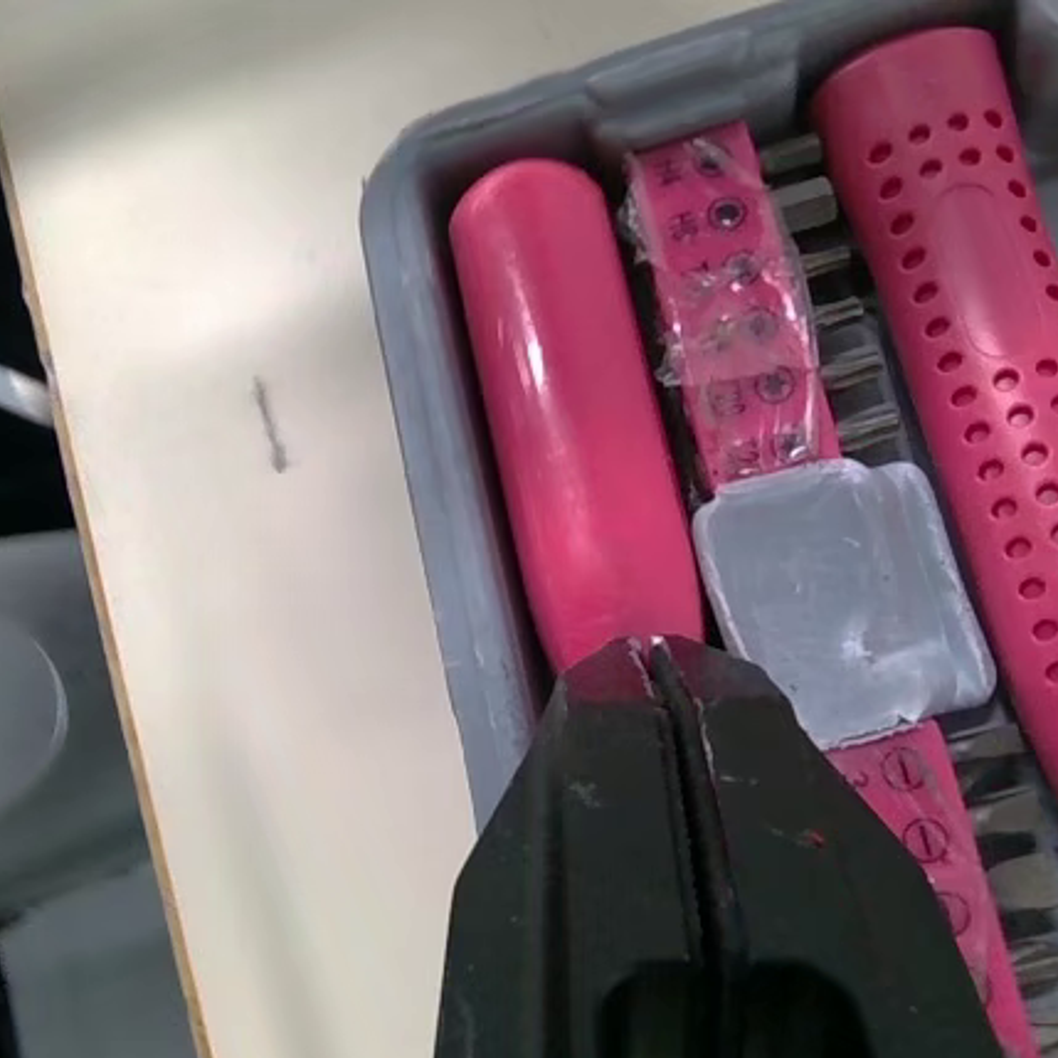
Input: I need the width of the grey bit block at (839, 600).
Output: 2.7 cm
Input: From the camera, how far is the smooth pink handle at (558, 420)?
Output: 11.4 cm
